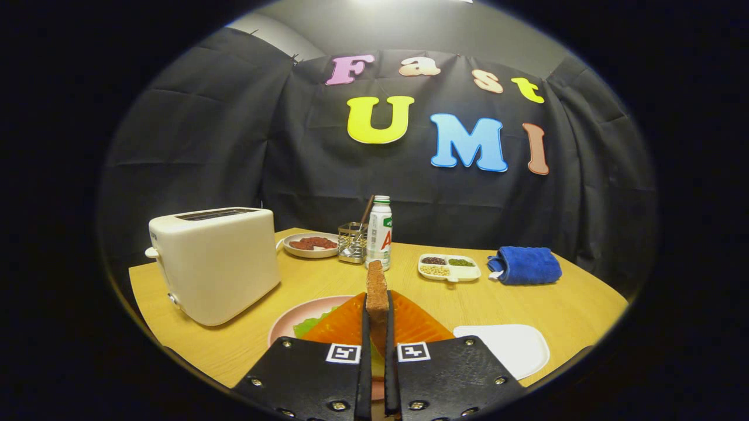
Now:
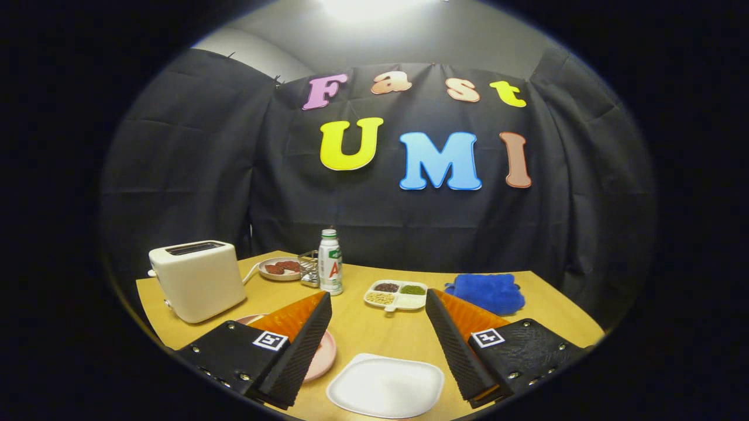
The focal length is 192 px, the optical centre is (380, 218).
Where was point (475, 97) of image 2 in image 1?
[499, 89]
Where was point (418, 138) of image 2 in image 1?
[448, 119]
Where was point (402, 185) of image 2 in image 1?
[433, 161]
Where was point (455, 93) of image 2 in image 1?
[481, 83]
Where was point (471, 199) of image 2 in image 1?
[498, 180]
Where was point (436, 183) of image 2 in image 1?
[466, 163]
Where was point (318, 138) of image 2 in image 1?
[345, 112]
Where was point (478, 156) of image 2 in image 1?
[504, 141]
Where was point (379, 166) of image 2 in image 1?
[409, 142]
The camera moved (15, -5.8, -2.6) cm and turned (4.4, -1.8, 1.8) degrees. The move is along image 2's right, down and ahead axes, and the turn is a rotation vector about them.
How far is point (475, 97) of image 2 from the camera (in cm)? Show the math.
In image 1: (499, 89)
Lens distortion: too large to triangulate
Estimated depth ≈ 70.0 cm
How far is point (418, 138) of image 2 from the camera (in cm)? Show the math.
In image 1: (448, 119)
Lens distortion: too large to triangulate
Estimated depth ≈ 77.1 cm
